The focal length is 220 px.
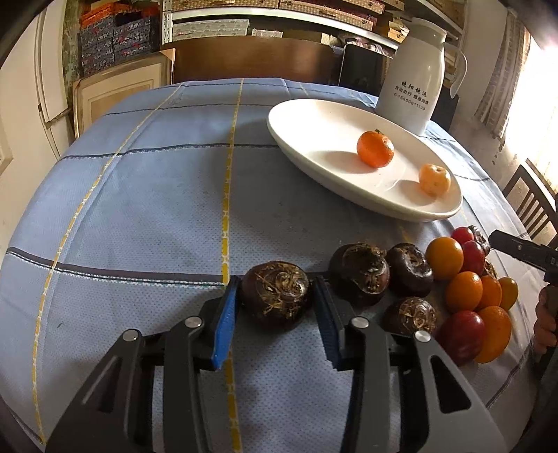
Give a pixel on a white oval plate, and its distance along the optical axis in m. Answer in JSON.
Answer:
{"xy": [314, 118], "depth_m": 0.278}

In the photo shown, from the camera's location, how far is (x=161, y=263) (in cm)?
13.1

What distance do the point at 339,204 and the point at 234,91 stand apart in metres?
0.38

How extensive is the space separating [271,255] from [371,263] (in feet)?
0.22

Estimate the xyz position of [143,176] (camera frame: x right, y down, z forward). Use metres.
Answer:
(-0.136, -0.055, 0.185)

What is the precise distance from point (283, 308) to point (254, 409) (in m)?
0.06

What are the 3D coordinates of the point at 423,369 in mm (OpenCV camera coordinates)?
(48, 45, 46)

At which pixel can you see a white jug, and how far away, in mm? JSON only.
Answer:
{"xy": [412, 80], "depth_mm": 302}

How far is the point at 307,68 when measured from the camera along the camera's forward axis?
2.934ft

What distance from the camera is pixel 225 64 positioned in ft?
2.69

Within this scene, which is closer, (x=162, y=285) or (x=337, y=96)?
(x=162, y=285)

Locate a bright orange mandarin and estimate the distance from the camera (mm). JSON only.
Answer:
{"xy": [375, 148], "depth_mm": 205}

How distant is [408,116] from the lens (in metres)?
0.36

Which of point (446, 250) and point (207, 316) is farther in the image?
point (446, 250)

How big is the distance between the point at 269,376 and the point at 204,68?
3.928ft

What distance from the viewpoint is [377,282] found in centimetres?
11.6

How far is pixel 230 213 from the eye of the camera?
166 mm

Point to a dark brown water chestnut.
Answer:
(276, 294)

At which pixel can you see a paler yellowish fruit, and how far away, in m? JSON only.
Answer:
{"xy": [434, 179], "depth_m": 0.191}

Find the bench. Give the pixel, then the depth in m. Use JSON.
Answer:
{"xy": [140, 209], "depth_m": 0.158}

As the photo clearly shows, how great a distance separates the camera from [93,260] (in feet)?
0.39

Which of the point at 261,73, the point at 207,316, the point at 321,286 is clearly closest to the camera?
the point at 207,316

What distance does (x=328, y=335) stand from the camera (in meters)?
0.08
